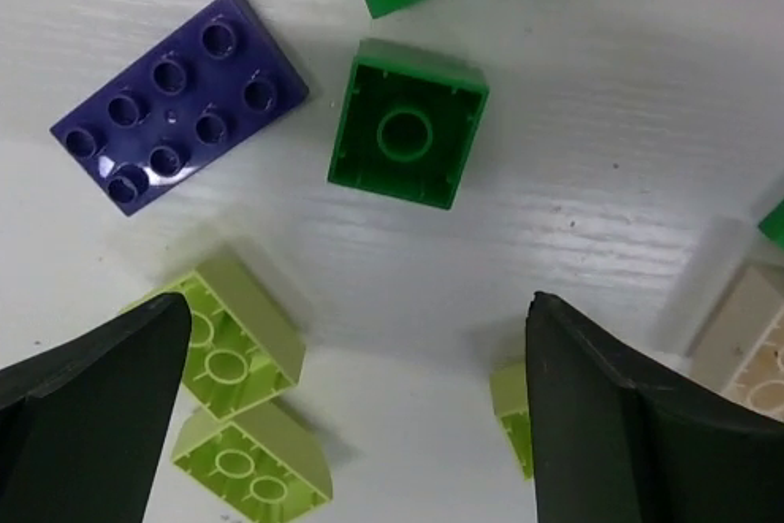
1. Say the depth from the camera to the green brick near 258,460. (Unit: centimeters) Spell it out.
twenty-one centimetres
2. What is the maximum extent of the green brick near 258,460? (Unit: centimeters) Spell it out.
five centimetres
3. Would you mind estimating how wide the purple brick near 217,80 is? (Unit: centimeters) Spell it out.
three centimetres
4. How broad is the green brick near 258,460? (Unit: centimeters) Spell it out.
four centimetres
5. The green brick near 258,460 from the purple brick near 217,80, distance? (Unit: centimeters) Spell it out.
twelve centimetres
